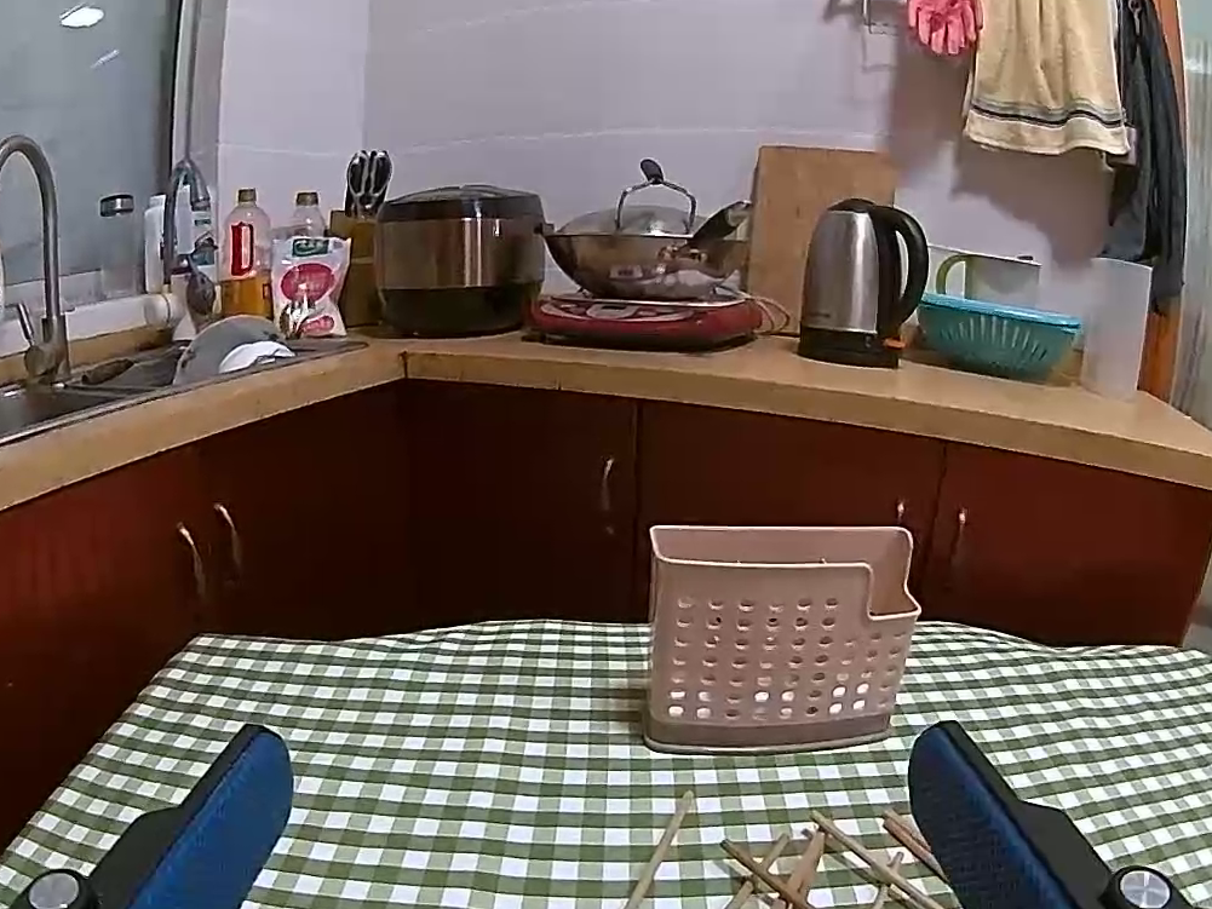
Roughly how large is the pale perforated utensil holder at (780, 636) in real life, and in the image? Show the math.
Actual size ≈ 15.4 cm
Edge pixels: (781, 747), (782, 528)
Size in the image = √((782 − 781)² + (747 − 528)²) = 219 px
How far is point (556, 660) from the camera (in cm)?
61.3
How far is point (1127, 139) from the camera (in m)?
0.891
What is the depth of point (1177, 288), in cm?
92.7
